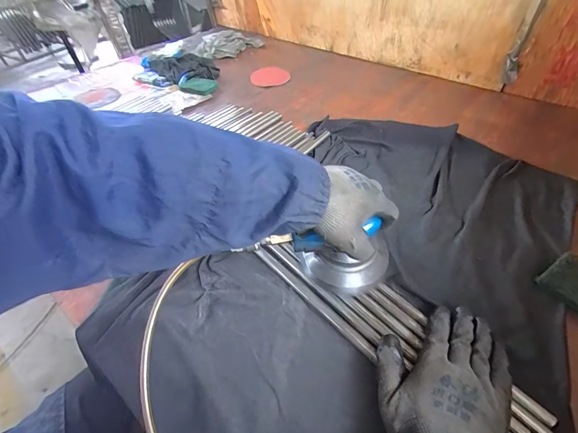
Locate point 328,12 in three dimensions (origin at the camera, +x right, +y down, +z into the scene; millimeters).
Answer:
(124, -636, 938)

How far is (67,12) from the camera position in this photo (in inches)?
49.44

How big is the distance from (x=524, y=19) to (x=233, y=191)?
0.771 m

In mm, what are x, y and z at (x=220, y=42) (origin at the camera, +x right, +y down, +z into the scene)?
(-232, -591, 1021)

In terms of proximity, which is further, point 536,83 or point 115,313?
point 536,83

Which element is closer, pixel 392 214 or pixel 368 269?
pixel 392 214

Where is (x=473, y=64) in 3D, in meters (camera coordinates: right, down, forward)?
(0.460, -0.378, 0.749)

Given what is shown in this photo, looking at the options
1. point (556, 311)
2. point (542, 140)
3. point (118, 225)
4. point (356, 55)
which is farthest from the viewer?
point (356, 55)

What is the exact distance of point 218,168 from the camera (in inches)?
9.94

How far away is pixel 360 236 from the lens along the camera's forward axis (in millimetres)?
306

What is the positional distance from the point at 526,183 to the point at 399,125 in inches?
10.41

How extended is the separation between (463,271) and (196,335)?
1.156ft

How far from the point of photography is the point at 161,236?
0.272 metres

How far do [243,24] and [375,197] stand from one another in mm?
1134

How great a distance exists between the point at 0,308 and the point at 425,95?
2.818ft

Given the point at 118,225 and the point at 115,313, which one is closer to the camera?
the point at 118,225

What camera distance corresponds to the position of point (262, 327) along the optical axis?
1.203ft

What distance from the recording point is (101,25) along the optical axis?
1379 mm

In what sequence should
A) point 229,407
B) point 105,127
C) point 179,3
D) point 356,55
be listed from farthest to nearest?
point 179,3 > point 356,55 > point 229,407 > point 105,127

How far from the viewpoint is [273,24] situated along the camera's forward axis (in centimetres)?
109.9

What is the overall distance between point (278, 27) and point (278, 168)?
1037 millimetres

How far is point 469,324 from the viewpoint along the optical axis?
327 mm

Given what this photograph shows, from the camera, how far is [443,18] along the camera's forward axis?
0.732 meters
